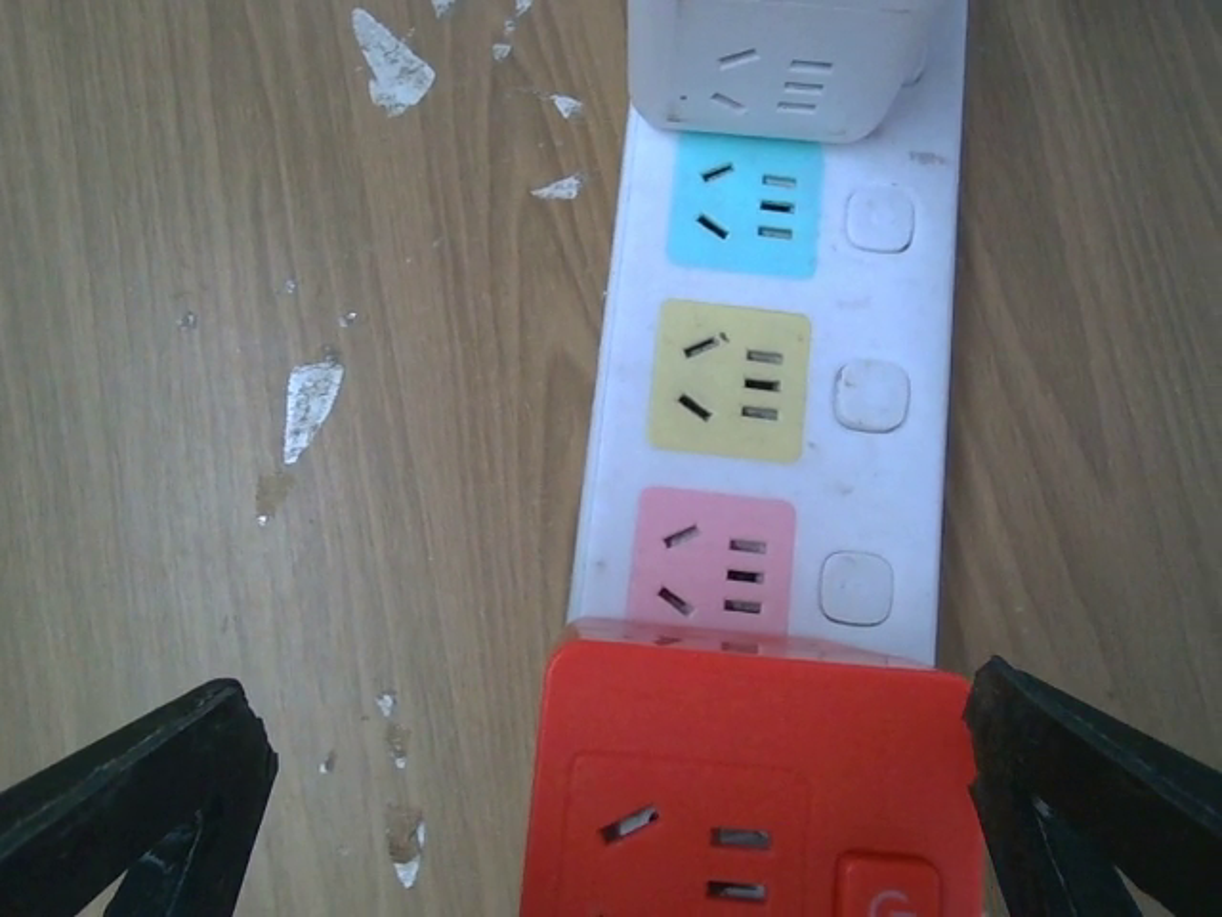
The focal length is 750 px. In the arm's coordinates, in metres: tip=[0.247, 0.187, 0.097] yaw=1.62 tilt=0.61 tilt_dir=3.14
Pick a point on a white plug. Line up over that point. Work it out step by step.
White plug: at (753, 67)
Spot straight below the gripper: (612, 691)
Gap right in the picture ~ 0.030 m
Gap up in the picture ~ 0.118 m
Picture right, in the arm's axes = (cos(yaw), sin(yaw)) = (cos(1.62), sin(1.62)) = (-0.049, 0.999)
Picture up, in the arm's axes = (-sin(yaw), cos(yaw)) = (-0.999, -0.049)
Move = gap right * picture right + gap up * picture up = 0.030 * (-0.049, 0.999) + 0.118 * (-0.999, -0.049) = (-0.119, 0.024) m
Target = tip + move = (0.247, 0.187) + (-0.119, 0.024) = (0.128, 0.211) m
Distance to move = sqrt((-0.119)**2 + 0.024**2) = 0.121 m
Already lined up (within 0.02 m)? 0.121 >= 0.02, so no
